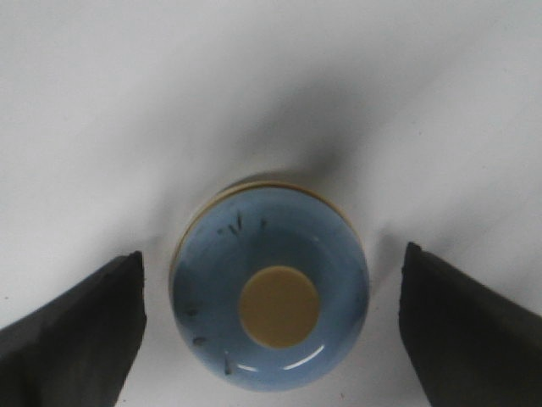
- At what distance from the camera does the surface at 7,127 appear? Reply in plain English.
- Looks like 13.8 cm.
- Say the depth of the surface at 129,44. Reply in plain English.
- 14.1 cm, roughly.
- Need to know if the surface at 290,275 is further from the camera than the surface at 157,227.
- Nope.
- Which one is farther, camera-wise: the surface at 302,288 or the surface at 372,159? Reply in plain English.
- Looks like the surface at 372,159.
- depth of the surface at 268,136
Reply in plain English.
- Somewhere near 14.4 cm.
- Judging from the image, how far is the surface at 268,136 from the surface at 302,288? Reply in plain English.
- Best guess: 6.0 cm.
